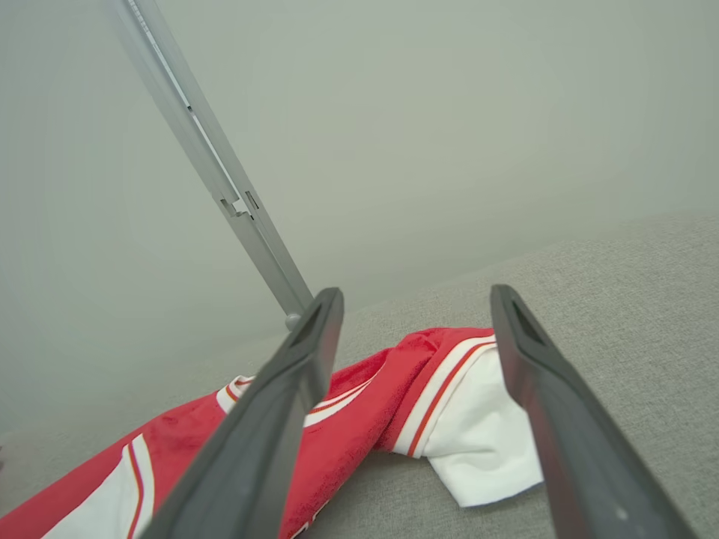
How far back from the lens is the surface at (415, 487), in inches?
8.7 inches or so.
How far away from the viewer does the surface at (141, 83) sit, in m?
Roughly 0.620 meters.
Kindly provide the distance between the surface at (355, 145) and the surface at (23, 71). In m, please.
Approximately 0.544 meters.
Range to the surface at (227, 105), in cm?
Estimated at 62.4 centimeters.
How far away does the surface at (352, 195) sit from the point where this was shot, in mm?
673 millimeters, roughly.
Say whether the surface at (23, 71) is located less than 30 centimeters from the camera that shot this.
Nope.
